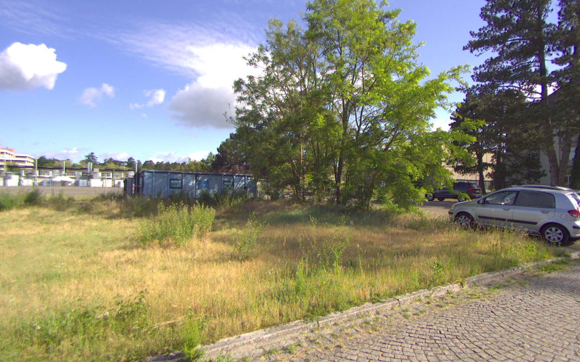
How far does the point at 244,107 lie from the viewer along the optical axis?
696 inches

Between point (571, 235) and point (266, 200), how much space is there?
39.2 feet

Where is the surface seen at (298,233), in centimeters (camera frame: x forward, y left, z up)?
(871, -22, -138)

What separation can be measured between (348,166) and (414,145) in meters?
2.82

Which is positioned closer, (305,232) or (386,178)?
(305,232)

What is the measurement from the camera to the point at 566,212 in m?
8.55

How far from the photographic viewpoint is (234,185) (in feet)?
61.9

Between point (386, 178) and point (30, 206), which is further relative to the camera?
point (30, 206)

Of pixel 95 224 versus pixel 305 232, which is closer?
pixel 305 232

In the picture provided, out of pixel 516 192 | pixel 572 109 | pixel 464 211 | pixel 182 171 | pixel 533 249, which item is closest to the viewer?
pixel 533 249

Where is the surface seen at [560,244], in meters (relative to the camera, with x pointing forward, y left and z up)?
(7.52, -6.44, -1.45)

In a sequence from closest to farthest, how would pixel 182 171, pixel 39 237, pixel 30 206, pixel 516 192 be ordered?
pixel 39 237, pixel 516 192, pixel 30 206, pixel 182 171

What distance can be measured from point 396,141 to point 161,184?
11.8m

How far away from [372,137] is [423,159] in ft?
8.02

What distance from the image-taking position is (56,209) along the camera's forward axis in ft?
39.8

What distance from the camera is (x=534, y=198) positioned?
919 cm

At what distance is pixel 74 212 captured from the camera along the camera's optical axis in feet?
38.2

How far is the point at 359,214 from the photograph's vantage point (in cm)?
1159

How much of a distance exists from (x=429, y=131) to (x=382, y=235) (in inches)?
180

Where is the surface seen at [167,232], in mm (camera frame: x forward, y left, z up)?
(7871, 3010, -1209)

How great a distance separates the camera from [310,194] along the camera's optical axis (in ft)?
48.6

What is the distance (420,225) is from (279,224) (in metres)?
4.48

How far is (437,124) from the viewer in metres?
13.1
